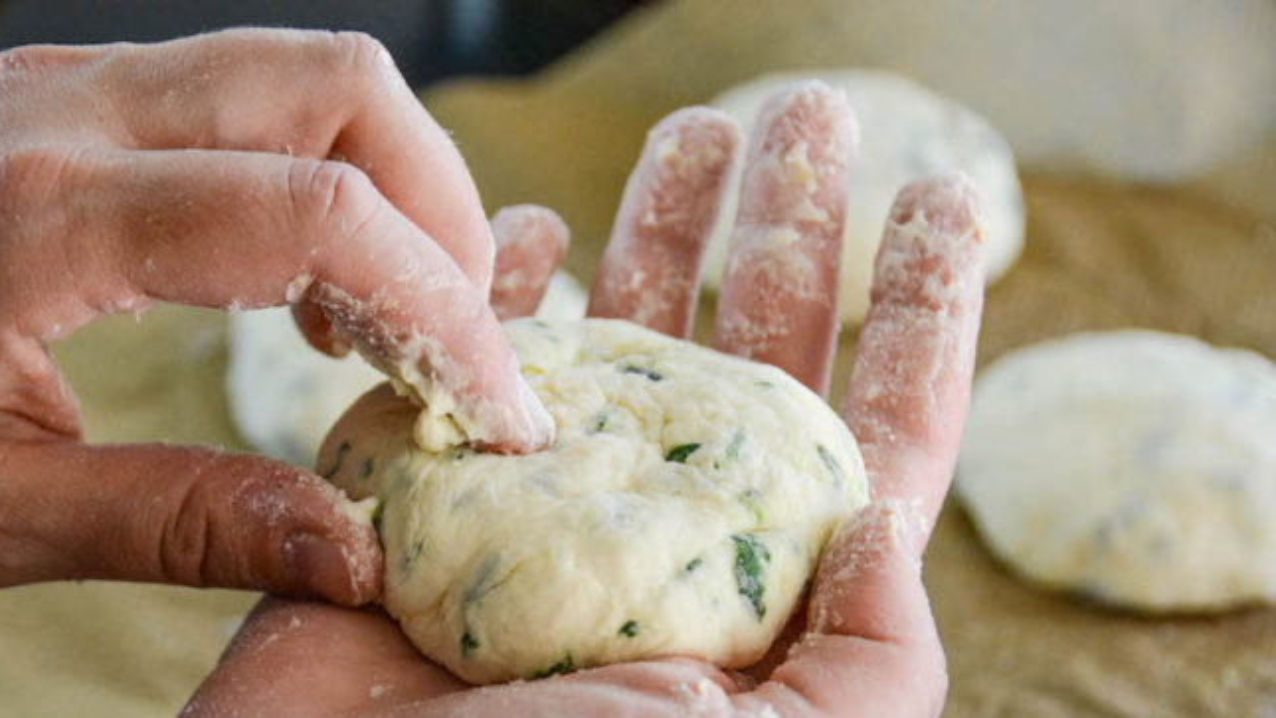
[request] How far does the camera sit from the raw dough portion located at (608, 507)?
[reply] Close to 0.349 metres.
